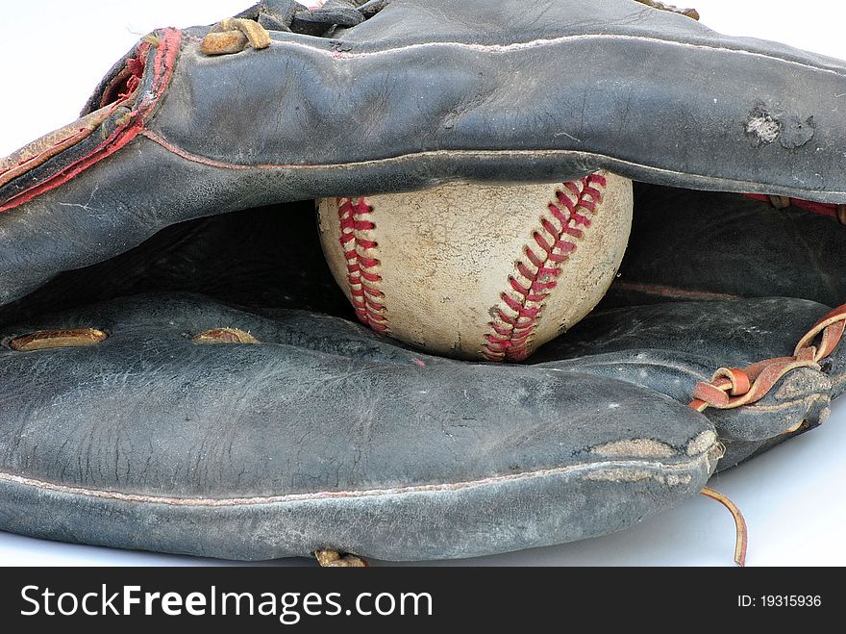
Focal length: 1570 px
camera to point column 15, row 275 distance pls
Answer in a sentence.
Point column 15, row 275 lies at roughly 35.2 cm from the camera.
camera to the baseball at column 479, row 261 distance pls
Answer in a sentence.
The baseball at column 479, row 261 lies at roughly 36.4 cm from the camera.
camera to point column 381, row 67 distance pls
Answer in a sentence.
Point column 381, row 67 lies at roughly 34.1 cm from the camera.
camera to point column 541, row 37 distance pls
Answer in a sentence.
Point column 541, row 37 lies at roughly 34.5 cm from the camera.
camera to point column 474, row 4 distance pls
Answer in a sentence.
Point column 474, row 4 lies at roughly 35.8 cm from the camera.
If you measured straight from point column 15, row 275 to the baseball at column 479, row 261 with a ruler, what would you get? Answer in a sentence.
The estimated distance from the baseball at column 479, row 261 to point column 15, row 275 is 10.5 cm.
